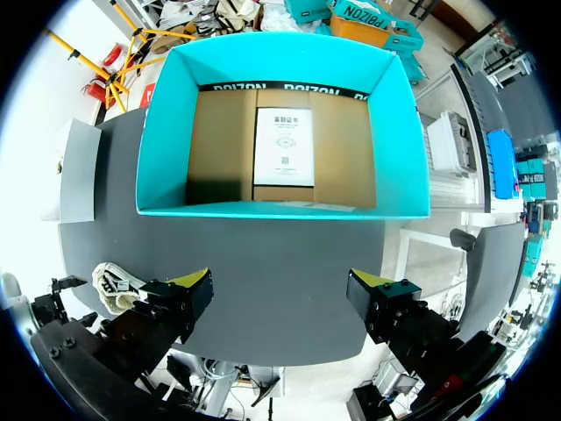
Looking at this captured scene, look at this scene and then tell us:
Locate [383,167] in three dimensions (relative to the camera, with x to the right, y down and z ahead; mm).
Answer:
(196, -78, 314)

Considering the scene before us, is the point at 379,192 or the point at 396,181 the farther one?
the point at 379,192

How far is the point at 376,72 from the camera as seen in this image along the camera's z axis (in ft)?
0.806

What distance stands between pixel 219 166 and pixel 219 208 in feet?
0.473

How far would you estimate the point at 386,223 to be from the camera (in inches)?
14.11

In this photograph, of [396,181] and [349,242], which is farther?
[349,242]

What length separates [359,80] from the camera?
0.278m

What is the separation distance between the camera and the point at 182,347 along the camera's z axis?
13.77 inches

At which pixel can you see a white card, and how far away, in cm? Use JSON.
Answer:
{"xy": [284, 146], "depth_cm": 34.7}

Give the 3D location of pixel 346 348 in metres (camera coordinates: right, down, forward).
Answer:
(0.170, 0.368, 0.360)

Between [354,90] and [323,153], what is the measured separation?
164 mm

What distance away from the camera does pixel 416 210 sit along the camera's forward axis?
0.223 metres

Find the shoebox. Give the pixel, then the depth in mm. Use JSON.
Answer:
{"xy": [172, 114], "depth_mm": 250}

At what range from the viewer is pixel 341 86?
308 millimetres

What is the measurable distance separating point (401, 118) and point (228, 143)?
1.070 ft

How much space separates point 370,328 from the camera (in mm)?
74

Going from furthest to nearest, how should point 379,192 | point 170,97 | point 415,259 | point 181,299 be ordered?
point 415,259
point 379,192
point 170,97
point 181,299

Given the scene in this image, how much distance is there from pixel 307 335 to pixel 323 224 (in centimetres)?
26.7

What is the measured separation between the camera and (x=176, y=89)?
0.239m
